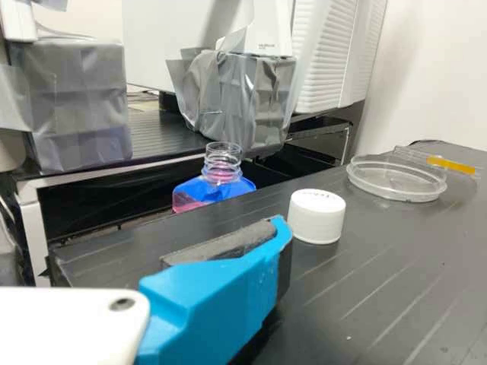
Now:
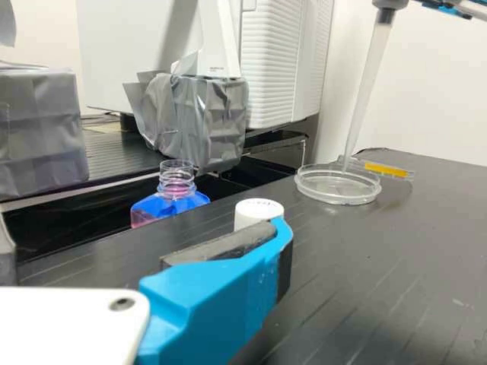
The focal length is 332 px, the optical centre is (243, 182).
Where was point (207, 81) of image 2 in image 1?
[257, 59]
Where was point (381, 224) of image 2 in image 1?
[450, 226]
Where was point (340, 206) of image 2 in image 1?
[398, 202]
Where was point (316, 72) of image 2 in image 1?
[367, 55]
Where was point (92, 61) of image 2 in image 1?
[134, 37]
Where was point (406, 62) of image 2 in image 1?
[470, 47]
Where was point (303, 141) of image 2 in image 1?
[346, 129]
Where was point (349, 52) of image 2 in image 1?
[405, 33]
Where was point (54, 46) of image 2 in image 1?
[96, 19]
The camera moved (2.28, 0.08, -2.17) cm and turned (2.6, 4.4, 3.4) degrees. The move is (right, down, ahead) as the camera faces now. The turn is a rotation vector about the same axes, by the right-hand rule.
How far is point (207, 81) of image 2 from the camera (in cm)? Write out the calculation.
In image 1: (257, 59)
Lens distortion: small
With the camera's turn undone = (257, 59) rotated by (-2.6, -4.4, -3.4) degrees = (225, 76)
Parallax in x = 225 − 207 = 18 px
Pixels from centre = 225 − 243 = -18 px
Depth = (focal length × move right − pixels from centre × move ahead) / parallax = (332 × 2.28 − (-18) × (-2.17)) / 18 = (756.96 − 39.06) / 18 = 717.9 / 18 = 39.9 cm
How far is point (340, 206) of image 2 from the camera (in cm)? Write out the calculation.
In image 1: (398, 202)
Lens distortion: small
With the camera's turn undone = (398, 202) rotated by (-2.6, -4.4, -3.4) degrees = (370, 208)
Parallax in x = 370 − 340 = 30 px
Pixels from centre = 370 − 243 = 127 px
Depth = (focal length × move right − pixels from centre × move ahead) / parallax = (332 × 2.28 − 127 × (-2.17)) / 30 = (756.96 − (-275.59)) / 30 = 1032.55 / 30 = 34.4 cm
